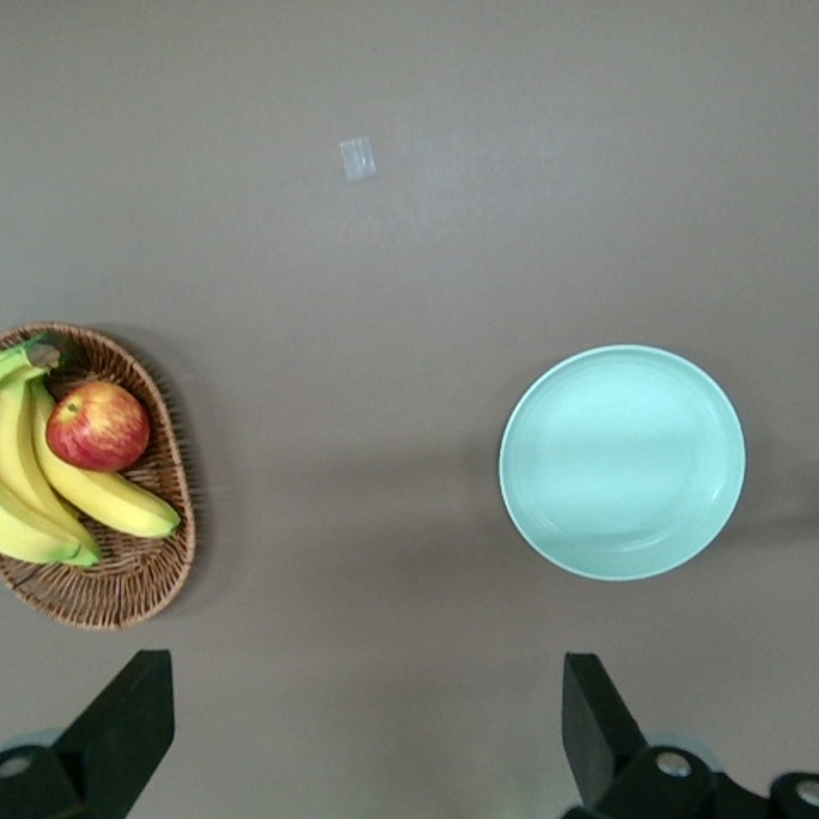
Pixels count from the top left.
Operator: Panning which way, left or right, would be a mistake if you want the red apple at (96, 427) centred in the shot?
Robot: Right.
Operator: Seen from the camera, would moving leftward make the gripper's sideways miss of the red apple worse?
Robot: No.
